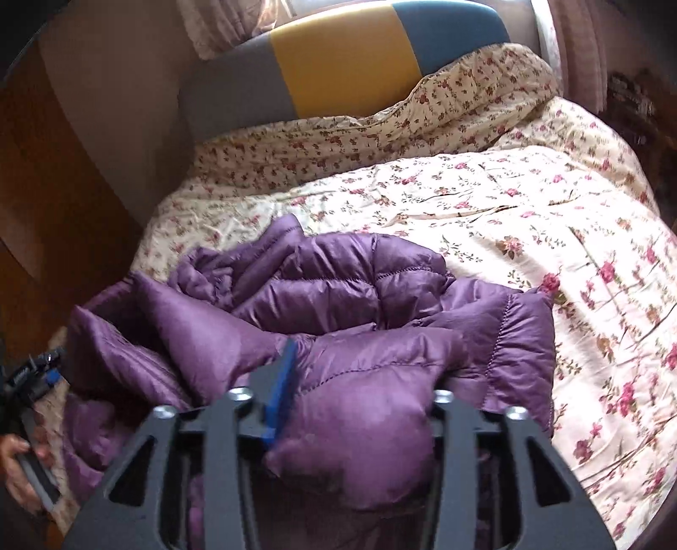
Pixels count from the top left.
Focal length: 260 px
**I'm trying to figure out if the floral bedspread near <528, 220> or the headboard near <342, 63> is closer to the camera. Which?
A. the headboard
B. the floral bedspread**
B. the floral bedspread

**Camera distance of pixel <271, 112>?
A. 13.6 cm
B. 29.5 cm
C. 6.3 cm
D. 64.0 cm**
D. 64.0 cm

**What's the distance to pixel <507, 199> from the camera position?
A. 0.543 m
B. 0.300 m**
B. 0.300 m

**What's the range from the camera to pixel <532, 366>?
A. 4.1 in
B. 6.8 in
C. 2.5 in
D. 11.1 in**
A. 4.1 in

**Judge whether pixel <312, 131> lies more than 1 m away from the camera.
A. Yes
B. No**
B. No

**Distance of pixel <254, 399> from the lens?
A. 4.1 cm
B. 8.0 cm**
B. 8.0 cm

